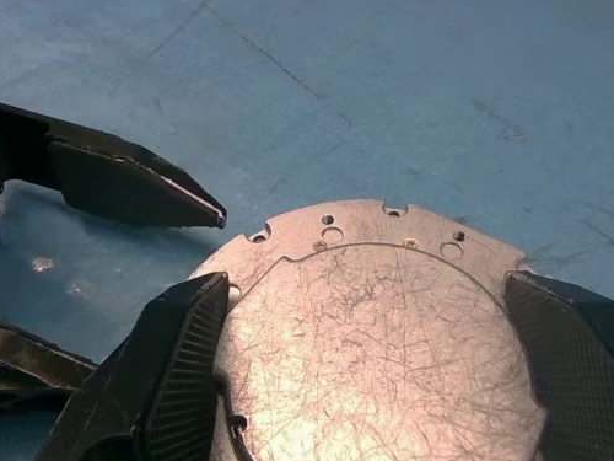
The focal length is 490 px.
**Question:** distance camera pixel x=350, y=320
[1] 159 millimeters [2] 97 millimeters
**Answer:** [2]

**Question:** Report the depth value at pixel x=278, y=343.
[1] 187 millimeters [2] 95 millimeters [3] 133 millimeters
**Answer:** [2]

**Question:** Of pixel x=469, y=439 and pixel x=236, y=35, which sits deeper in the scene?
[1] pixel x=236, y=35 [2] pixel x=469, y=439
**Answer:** [1]

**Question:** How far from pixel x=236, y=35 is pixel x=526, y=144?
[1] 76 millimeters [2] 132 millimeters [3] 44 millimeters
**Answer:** [2]

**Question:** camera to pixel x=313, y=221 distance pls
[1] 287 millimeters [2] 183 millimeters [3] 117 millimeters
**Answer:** [3]

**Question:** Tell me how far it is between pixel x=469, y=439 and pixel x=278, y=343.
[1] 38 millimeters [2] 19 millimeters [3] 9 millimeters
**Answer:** [1]

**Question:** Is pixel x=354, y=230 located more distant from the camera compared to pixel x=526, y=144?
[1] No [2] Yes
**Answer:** [1]

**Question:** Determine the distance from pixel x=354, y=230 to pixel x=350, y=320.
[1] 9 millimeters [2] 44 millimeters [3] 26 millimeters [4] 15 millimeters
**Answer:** [3]

